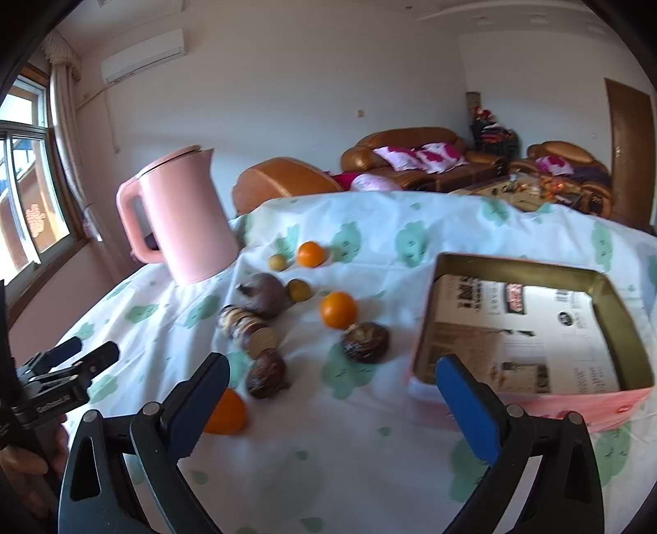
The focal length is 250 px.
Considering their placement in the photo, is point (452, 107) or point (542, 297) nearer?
point (542, 297)

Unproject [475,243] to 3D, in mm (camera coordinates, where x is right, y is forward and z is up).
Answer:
(177, 271, 48)

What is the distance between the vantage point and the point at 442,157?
2.442 m

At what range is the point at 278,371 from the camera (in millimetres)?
175

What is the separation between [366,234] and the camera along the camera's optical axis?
0.343 meters

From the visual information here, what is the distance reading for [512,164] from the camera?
2.532 metres

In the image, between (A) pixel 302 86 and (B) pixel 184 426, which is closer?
(B) pixel 184 426

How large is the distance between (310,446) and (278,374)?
5.7 cm

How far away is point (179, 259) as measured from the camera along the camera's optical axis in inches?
14.09

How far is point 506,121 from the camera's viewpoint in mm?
2738

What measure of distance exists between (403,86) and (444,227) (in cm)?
349.8

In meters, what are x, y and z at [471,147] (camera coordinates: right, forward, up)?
(2.397, 3.376, 2.322)

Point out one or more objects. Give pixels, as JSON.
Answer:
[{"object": "tin", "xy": [530, 399]}]

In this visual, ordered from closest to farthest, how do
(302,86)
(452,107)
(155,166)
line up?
1. (155,166)
2. (302,86)
3. (452,107)

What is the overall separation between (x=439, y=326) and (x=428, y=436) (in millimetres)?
106

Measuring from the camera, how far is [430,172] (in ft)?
7.326

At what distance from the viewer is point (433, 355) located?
186 mm

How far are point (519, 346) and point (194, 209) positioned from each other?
444 mm
